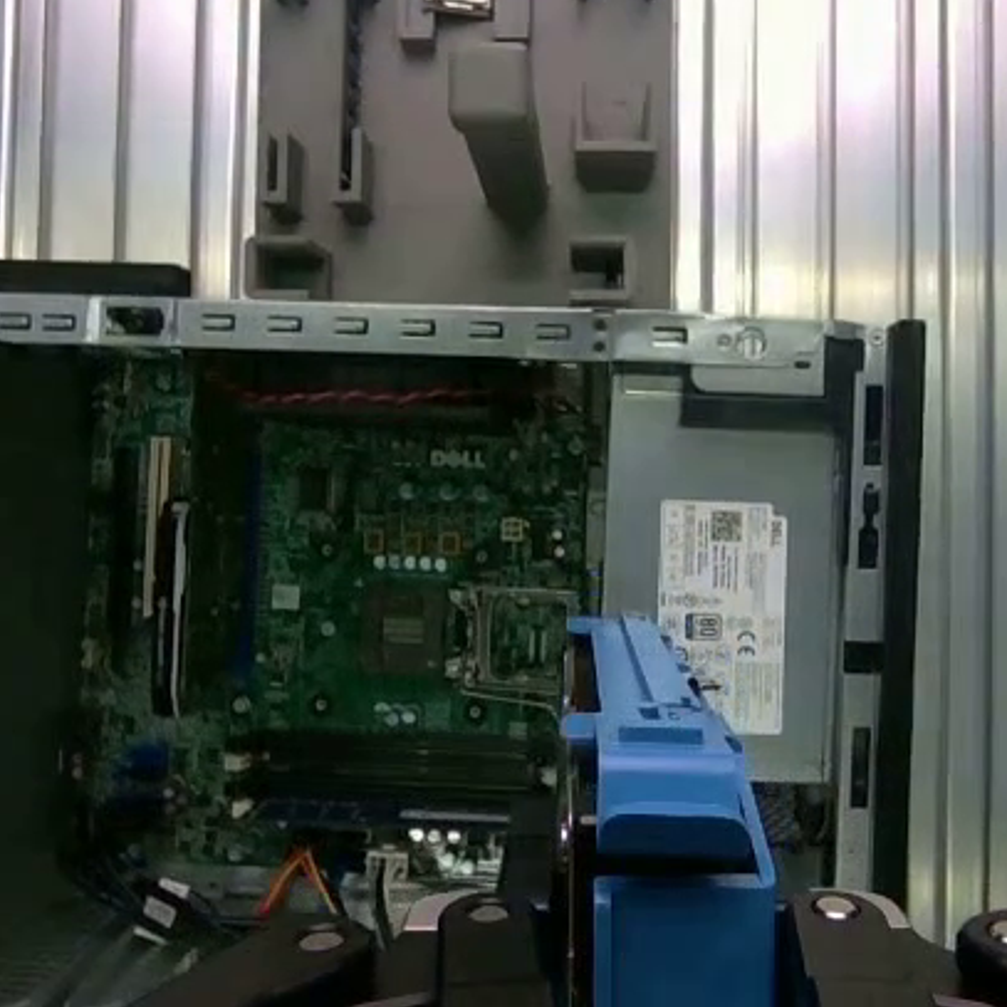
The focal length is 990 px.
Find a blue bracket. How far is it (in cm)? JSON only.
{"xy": [681, 889], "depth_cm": 11.7}
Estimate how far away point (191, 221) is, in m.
0.500
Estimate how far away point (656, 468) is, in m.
0.332
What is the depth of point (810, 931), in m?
0.109
